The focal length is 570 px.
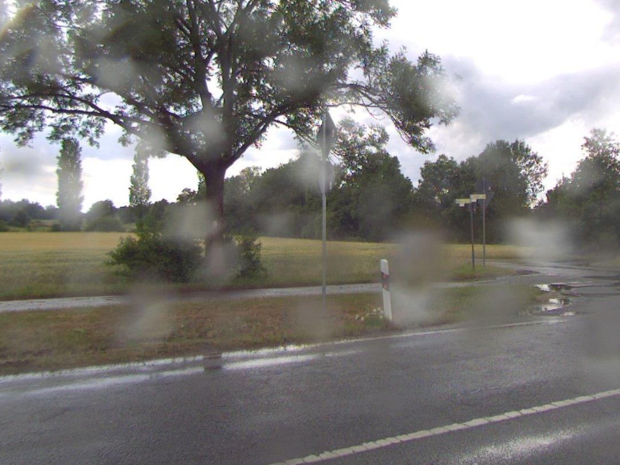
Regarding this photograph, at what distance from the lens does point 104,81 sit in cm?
1306

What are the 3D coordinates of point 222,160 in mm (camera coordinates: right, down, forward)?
(-2511, -2029, 16510)

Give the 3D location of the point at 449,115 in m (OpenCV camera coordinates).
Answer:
(4.39, -3.54, 17.53)

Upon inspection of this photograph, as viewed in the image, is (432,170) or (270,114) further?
(432,170)

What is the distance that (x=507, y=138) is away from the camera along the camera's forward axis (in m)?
58.9

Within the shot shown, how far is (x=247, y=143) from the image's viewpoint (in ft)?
53.9

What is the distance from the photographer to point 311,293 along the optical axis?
12859 millimetres

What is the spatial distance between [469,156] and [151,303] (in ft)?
189

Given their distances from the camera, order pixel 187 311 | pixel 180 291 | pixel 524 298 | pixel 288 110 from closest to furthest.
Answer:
1. pixel 187 311
2. pixel 524 298
3. pixel 180 291
4. pixel 288 110

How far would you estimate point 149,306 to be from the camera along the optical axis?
1077 cm

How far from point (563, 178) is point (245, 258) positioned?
51.0m

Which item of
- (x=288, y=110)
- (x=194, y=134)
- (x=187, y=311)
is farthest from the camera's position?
(x=288, y=110)

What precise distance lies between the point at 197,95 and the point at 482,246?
32.6 m

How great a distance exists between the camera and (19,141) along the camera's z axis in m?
19.4

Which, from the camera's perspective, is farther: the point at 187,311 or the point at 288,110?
the point at 288,110

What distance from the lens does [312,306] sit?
11022mm

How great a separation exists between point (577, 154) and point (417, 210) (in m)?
22.9

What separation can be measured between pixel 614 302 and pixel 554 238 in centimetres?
5233

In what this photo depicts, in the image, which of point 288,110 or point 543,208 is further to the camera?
point 543,208

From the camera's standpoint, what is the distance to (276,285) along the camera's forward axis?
15768 mm

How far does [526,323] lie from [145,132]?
10219 millimetres

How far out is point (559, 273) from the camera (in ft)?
58.7

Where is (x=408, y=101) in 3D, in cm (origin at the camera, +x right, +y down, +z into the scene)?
(268, -341, 1512)
